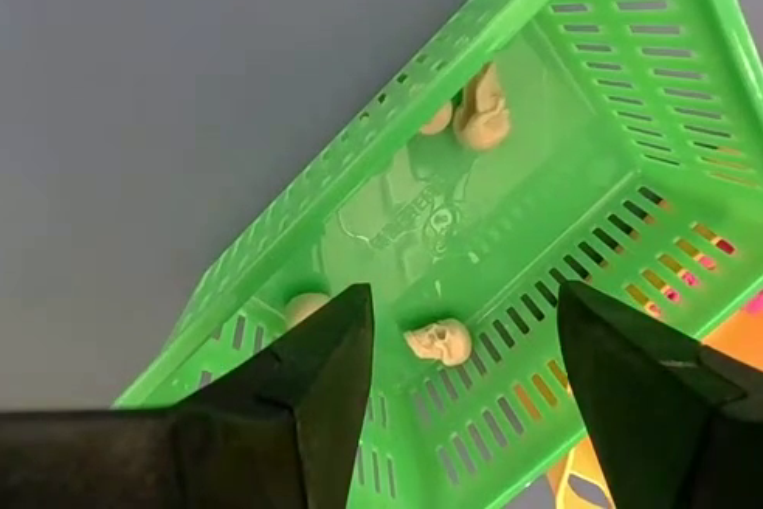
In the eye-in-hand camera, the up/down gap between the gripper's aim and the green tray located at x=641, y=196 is 0.5 centimeters up.
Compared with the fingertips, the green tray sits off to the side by 6.7 centimeters to the right.
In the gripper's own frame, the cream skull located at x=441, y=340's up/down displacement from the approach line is 4.1 centimeters down.
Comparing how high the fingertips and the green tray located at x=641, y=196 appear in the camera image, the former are lower.
